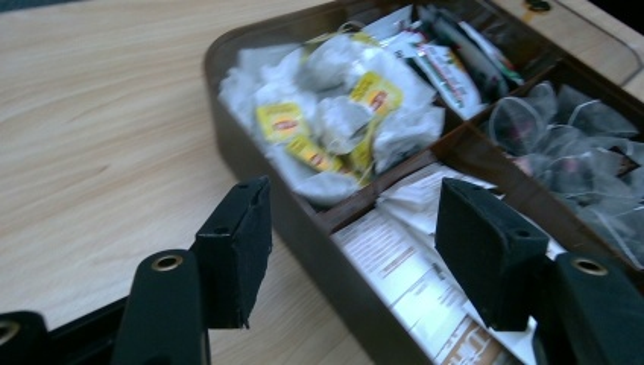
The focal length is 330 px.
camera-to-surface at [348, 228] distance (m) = 0.19
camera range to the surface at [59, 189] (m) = 0.19
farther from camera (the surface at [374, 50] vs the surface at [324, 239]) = surface at [374, 50]
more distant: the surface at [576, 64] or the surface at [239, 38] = surface at [576, 64]
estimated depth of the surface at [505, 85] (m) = 0.24
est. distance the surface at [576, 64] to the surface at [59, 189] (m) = 0.37
